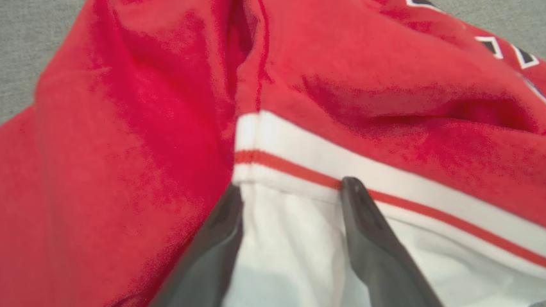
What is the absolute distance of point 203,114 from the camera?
0.403 feet

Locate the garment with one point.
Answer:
[389,108]

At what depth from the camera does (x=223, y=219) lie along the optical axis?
0.289ft

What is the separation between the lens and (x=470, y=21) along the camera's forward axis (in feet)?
0.603

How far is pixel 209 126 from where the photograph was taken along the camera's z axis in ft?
0.398

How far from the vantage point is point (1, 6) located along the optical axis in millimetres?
137

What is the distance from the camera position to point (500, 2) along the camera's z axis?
20.1 cm

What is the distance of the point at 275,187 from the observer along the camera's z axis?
0.102 m

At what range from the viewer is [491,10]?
19.4 cm
